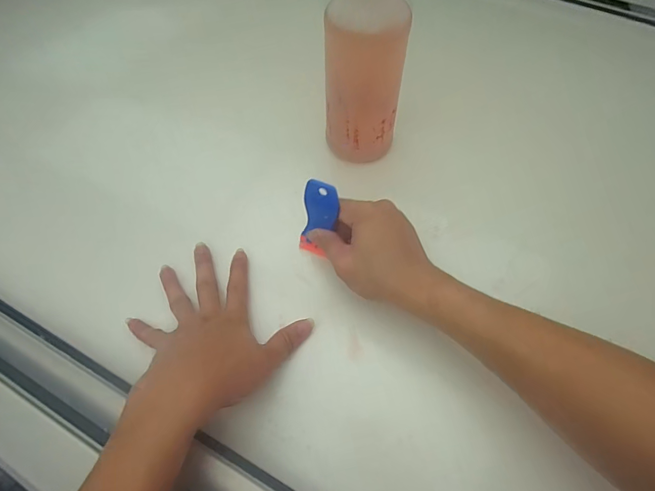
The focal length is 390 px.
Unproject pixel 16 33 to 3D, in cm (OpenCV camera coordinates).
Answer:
(-95.8, -65.1, 118.9)

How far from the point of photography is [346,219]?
35.9 centimetres

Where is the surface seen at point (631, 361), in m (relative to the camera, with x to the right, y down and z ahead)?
(0.202, 0.077, 0.256)

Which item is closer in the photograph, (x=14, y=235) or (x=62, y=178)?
(x=14, y=235)

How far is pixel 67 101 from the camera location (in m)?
1.338

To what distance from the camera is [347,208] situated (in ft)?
1.173

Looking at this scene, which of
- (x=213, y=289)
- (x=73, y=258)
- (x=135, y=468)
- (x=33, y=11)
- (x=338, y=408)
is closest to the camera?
(x=135, y=468)

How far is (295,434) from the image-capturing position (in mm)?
342

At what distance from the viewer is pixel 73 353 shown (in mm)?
365

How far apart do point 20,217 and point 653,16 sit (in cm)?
172.3

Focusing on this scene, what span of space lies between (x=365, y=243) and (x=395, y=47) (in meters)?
0.200

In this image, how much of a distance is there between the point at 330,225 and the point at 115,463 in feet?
0.830

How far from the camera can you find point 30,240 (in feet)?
4.191

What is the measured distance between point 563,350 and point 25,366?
444 mm

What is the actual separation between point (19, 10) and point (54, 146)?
40.5 centimetres

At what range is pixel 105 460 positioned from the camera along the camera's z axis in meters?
0.244

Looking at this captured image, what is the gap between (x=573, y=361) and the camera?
0.264 metres

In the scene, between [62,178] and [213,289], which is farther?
[62,178]

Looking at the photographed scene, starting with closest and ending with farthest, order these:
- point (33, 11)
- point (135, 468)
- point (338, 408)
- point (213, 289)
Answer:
1. point (135, 468)
2. point (338, 408)
3. point (213, 289)
4. point (33, 11)

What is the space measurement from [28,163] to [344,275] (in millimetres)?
1388

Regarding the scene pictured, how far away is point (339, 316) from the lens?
380 mm

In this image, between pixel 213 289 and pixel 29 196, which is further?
pixel 29 196

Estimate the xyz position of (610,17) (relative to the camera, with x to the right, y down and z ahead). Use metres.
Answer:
(0.555, -0.448, 0.757)
